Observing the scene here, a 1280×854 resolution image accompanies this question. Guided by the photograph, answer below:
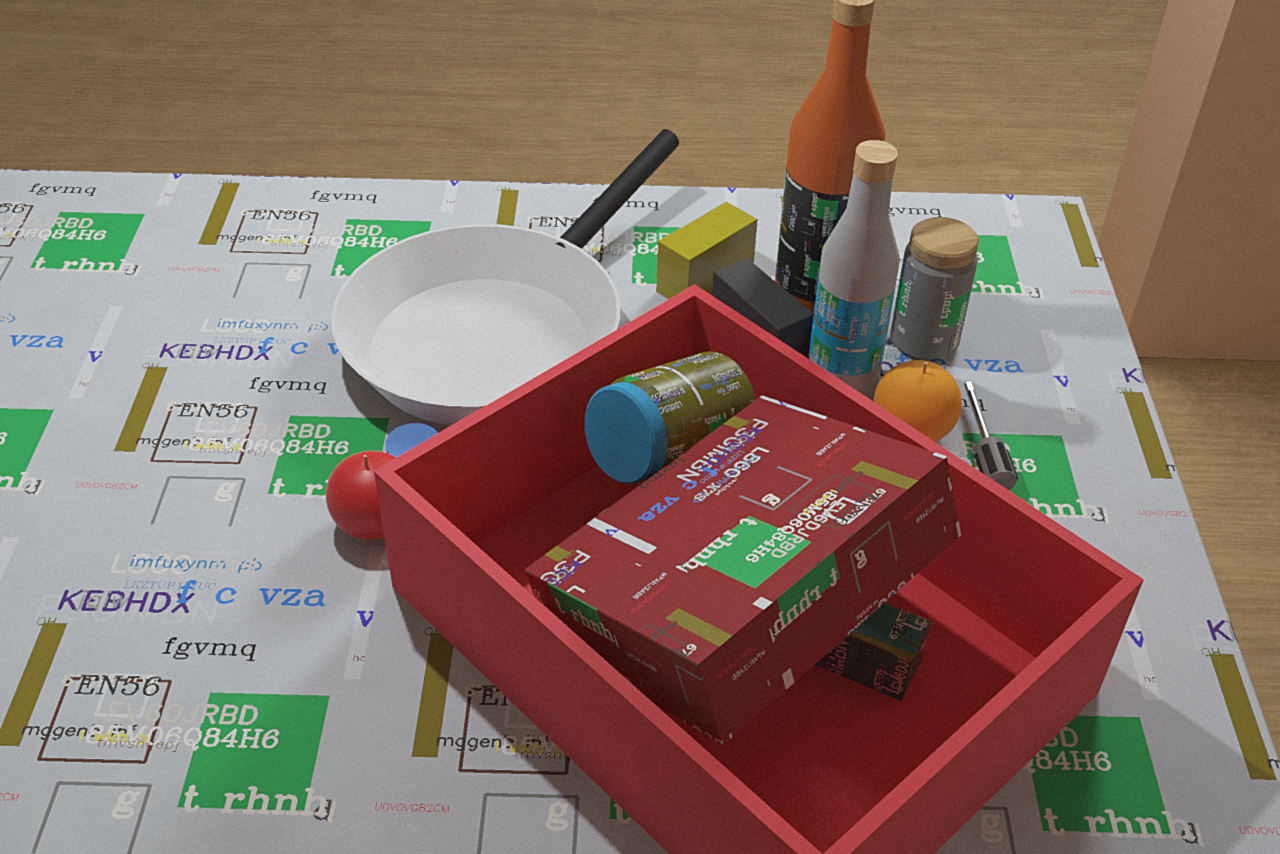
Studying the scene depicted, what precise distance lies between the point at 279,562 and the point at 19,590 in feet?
0.601

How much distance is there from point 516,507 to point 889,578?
31.5cm

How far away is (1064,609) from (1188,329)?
1.620 meters

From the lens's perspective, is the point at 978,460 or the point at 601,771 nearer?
the point at 601,771

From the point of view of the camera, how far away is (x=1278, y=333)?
2.412 metres

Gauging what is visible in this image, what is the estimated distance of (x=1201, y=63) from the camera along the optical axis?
83.39 inches

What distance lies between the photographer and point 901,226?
1.367 m

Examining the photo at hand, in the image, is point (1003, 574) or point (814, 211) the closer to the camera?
point (1003, 574)

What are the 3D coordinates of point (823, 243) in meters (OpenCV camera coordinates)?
(0.150, -0.150, 1.175)

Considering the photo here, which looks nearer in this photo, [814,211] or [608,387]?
[608,387]

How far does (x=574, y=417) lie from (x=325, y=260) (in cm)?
37.4

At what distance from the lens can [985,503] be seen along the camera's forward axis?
958 mm

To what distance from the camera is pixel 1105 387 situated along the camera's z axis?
1205 mm

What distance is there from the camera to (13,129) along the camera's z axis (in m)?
2.920

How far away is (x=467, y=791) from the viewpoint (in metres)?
0.915

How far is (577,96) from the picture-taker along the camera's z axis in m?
3.047

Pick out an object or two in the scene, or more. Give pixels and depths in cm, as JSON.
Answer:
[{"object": "jar", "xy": [662, 413], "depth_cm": 96.7}, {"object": "block", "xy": [704, 249], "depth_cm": 124.2}]

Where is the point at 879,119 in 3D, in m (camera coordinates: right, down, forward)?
(0.188, -0.242, 1.128)
